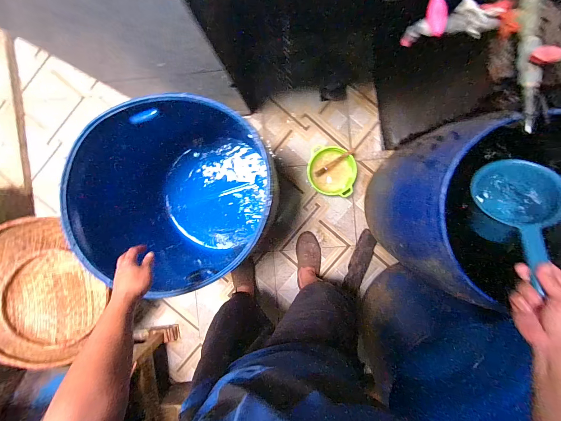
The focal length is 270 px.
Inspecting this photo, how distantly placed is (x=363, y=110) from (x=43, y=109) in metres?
1.533

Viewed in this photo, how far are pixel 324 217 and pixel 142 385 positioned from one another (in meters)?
1.045

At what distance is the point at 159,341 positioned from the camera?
4.198 ft

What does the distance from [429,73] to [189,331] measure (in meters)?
1.473

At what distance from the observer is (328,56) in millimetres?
1199

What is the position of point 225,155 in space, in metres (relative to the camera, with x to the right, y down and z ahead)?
(-0.265, -0.265, 1.293)

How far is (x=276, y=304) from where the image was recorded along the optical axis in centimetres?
132.0

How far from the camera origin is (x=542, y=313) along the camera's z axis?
39.7 cm

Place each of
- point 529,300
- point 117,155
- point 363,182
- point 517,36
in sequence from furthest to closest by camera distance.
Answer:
point 363,182
point 117,155
point 517,36
point 529,300

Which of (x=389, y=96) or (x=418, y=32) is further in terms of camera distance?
(x=389, y=96)

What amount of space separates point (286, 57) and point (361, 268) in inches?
40.56

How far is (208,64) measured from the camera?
2.357 ft

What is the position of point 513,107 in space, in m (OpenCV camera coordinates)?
(0.459, -0.203, 0.533)

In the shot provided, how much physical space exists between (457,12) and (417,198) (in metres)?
0.364

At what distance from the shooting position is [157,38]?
631mm

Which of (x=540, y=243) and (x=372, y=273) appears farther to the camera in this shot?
(x=372, y=273)

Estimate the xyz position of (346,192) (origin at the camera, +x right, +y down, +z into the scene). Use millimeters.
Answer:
(289, -80, 1189)

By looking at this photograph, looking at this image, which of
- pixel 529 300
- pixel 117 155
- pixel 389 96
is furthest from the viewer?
pixel 389 96

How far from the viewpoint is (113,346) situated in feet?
1.399

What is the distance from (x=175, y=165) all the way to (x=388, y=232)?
3.193ft

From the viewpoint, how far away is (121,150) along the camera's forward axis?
89.7 centimetres

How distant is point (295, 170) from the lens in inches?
50.11

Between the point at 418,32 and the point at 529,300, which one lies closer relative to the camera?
the point at 529,300
